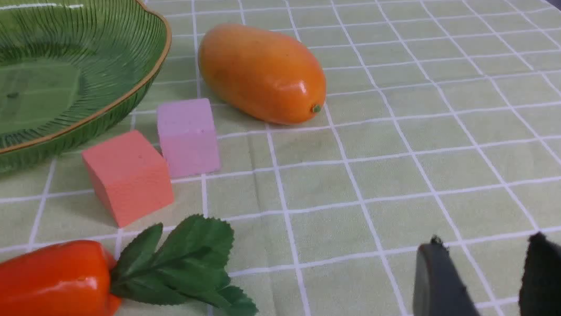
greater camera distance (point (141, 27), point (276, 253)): point (141, 27)
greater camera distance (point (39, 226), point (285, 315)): point (39, 226)
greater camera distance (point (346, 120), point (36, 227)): point (346, 120)
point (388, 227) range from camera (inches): 11.1
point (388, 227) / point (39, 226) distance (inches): 8.1
